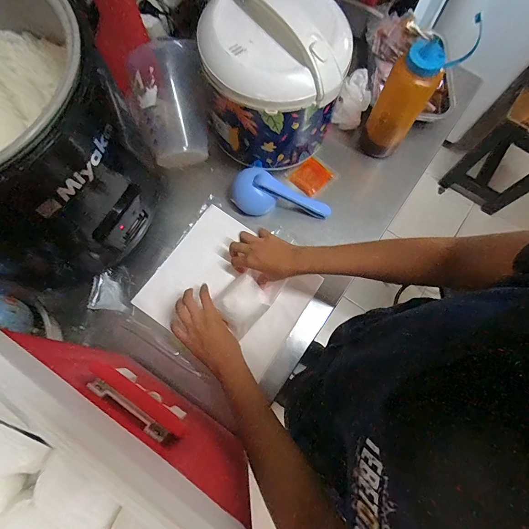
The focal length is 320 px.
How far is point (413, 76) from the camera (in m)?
0.57
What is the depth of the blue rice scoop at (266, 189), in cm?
62.5
